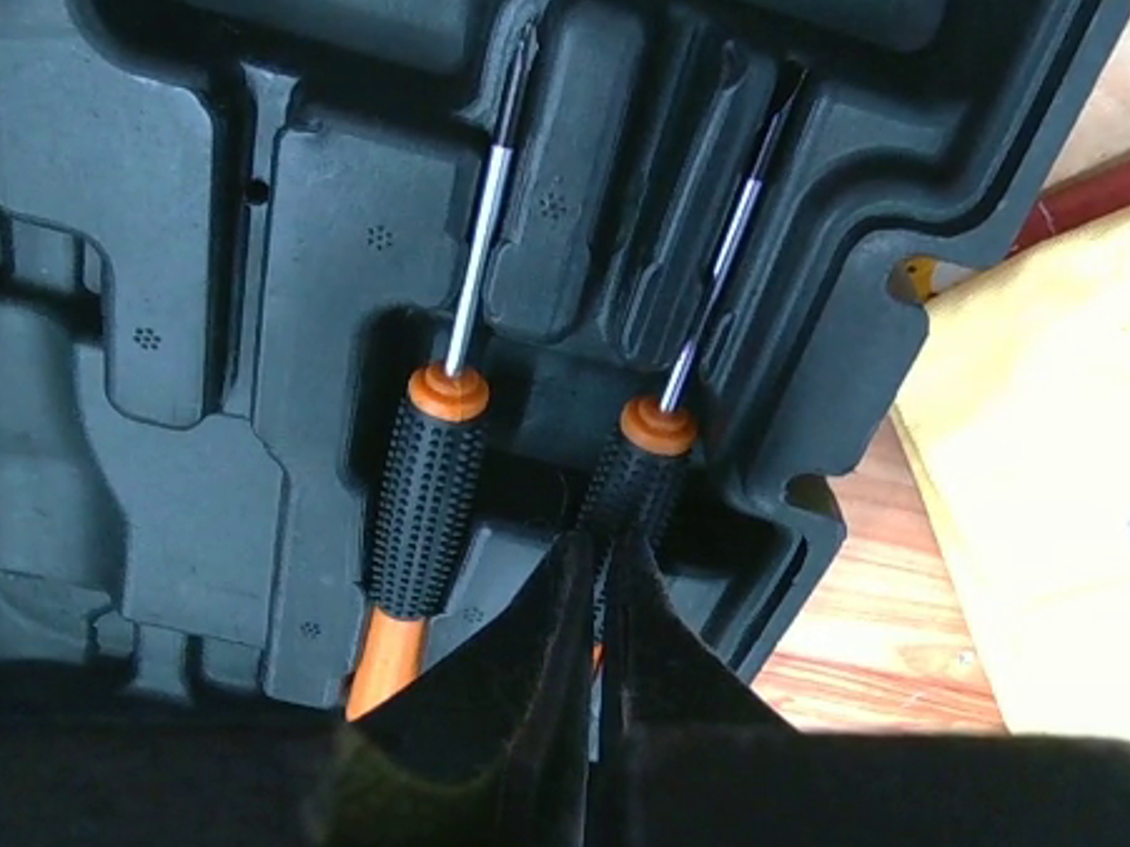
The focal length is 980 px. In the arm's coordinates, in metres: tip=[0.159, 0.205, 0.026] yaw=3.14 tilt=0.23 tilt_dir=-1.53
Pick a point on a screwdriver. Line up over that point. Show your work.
Screwdriver: pixel (642, 464)
Going straight down, the gripper lands at: (603, 543)
Offset right in the image ≈ 0.006 m
Offset up in the image ≈ 0.020 m
Image right, in the arm's axes = (cos(yaw), sin(yaw)) = (cos(3.14), sin(3.14)) = (-1.000, 0.002)
Image up, in the arm's axes = (-sin(yaw), cos(yaw)) = (-0.002, -1.000)
Move = offset right * image right + offset up * image up = 0.006 * (-1.000, 0.002) + 0.020 * (-0.002, -1.000) = (-0.006, -0.020) m
Target = tip + move = (0.159, 0.205) + (-0.006, -0.020) = (0.153, 0.185) m
Length of the move = sqrt((-0.006)^2 + (-0.020)^2) = 0.021 m
Already lined up (within 0.02 m)? 0.021 >= 0.02, so no
